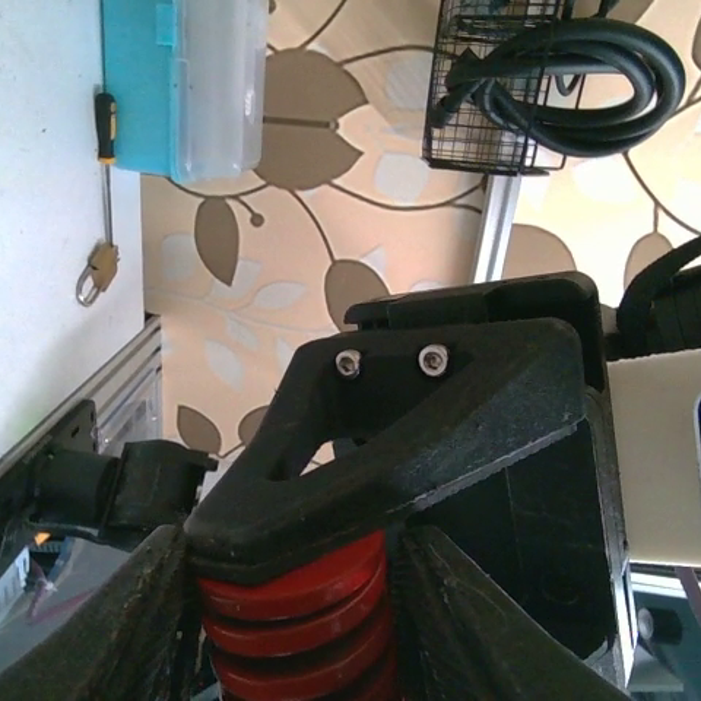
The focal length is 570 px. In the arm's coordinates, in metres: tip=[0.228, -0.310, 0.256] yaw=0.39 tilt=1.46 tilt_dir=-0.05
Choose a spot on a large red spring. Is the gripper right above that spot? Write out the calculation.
Large red spring: pixel (307, 636)
Going straight down, the gripper lands: left of the picture
Offset right in the picture ≈ -0.015 m, after correcting for the viewing angle (in raw pixels, the point is right of the landing spot)
Offset up in the picture ≈ 0.013 m
Picture right, in the arm's axes = (cos(yaw), sin(yaw)) = (cos(0.39), sin(0.39)) = (0.925, 0.380)
Picture up, in the arm's axes = (-sin(yaw), cos(yaw)) = (-0.380, 0.925)
Move = offset right * picture right + offset up * picture up = -0.015 * (0.925, 0.380) + 0.013 * (-0.380, 0.925) = (-0.019, 0.006) m
New position = tip + move = (0.228, -0.310) + (-0.019, 0.006) = (0.209, -0.304) m
Length of the move = sqrt((-0.019)^2 + 0.006^2) = 0.01992 m
Lined up (within 0.02 m)? 0.01992 < 0.02, so yes
